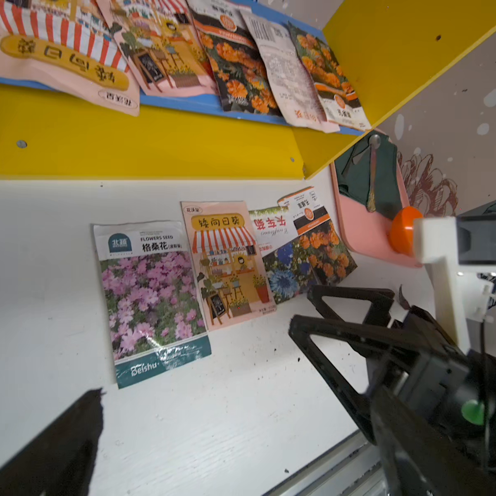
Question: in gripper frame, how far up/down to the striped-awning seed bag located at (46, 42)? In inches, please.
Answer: up by 4.7in

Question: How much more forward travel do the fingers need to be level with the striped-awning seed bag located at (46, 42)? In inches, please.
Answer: roughly 7.7in

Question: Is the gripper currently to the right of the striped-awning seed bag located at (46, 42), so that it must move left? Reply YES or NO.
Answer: YES

